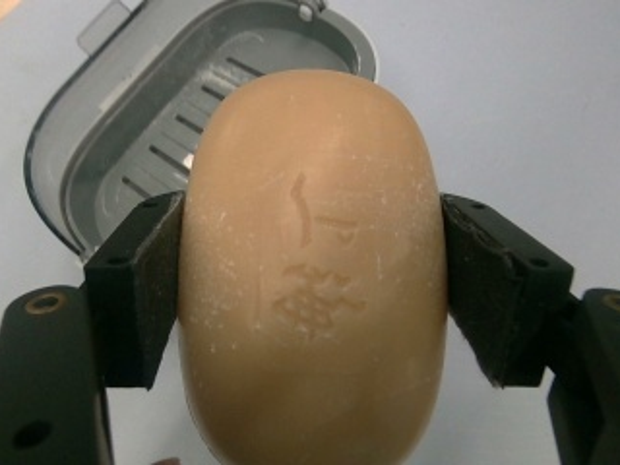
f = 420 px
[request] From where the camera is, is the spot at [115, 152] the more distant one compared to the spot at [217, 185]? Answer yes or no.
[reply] yes
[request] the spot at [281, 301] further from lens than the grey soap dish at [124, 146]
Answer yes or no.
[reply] no
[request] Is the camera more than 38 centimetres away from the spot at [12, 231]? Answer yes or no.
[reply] no
